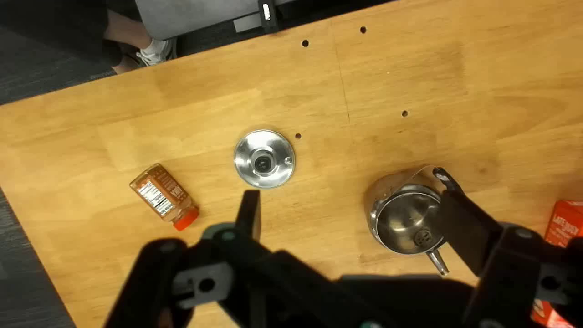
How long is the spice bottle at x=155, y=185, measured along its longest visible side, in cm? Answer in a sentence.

The longest side of the spice bottle at x=155, y=185 is approximately 11cm.

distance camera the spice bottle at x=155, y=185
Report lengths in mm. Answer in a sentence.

The camera sees the spice bottle at x=155, y=185 at a depth of 512mm.

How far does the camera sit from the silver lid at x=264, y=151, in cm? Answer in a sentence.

Seen from the camera, the silver lid at x=264, y=151 lies at a depth of 50cm.

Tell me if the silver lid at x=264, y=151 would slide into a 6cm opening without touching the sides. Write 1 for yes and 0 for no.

0

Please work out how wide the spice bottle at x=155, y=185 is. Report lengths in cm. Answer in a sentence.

The real width of the spice bottle at x=155, y=185 is roughly 5cm.

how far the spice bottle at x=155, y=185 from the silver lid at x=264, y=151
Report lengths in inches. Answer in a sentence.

Taking depth into account, the spice bottle at x=155, y=185 and the silver lid at x=264, y=151 are 7in apart.

